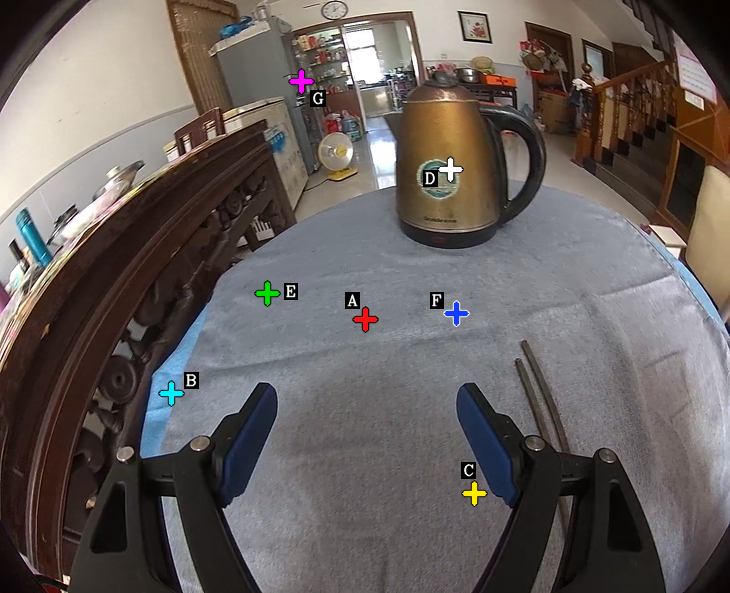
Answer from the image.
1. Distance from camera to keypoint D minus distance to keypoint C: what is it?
12.4 centimeters
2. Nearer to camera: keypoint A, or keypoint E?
Keypoint A
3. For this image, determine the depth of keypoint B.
27.0 centimeters
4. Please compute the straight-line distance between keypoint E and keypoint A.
15.3 centimeters
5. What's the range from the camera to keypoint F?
28.6 centimeters
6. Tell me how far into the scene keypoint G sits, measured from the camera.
217.2 centimeters
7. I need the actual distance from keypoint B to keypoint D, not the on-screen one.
42.9 centimeters
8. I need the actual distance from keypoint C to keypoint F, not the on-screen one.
18.1 centimeters
